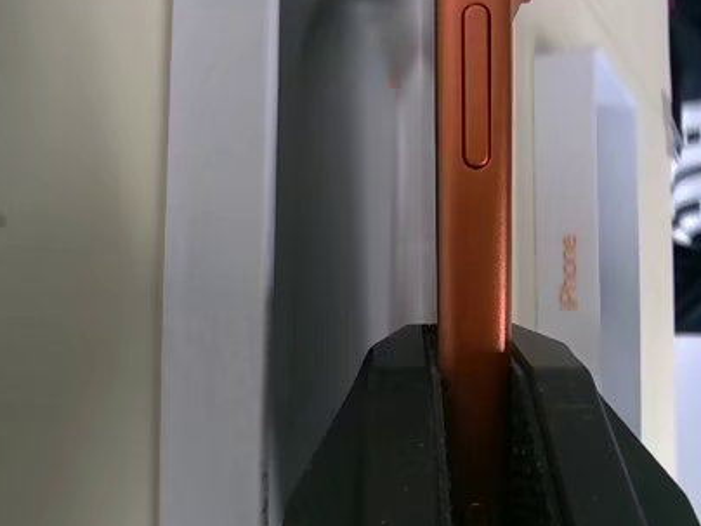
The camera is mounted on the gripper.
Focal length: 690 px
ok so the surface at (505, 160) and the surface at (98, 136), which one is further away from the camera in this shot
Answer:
surface at (98, 136)
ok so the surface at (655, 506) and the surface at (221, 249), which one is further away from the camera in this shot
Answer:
surface at (221, 249)
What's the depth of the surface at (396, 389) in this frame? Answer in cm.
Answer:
7.4
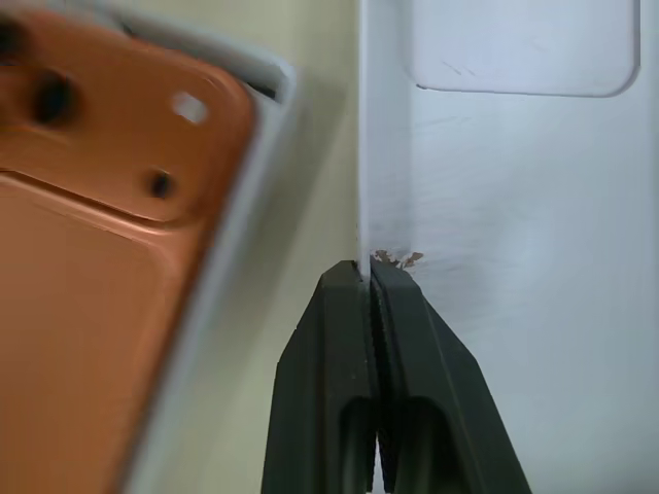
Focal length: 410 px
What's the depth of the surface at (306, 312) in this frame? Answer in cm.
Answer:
7.6
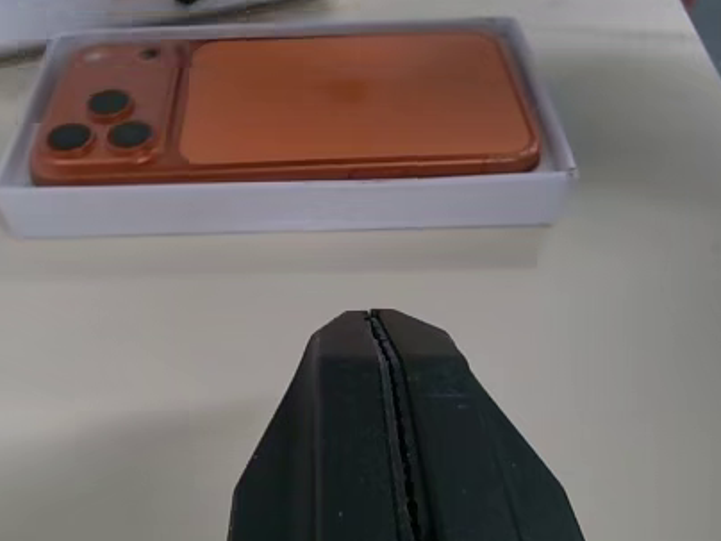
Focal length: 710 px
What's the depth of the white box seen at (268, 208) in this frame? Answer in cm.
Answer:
22.1
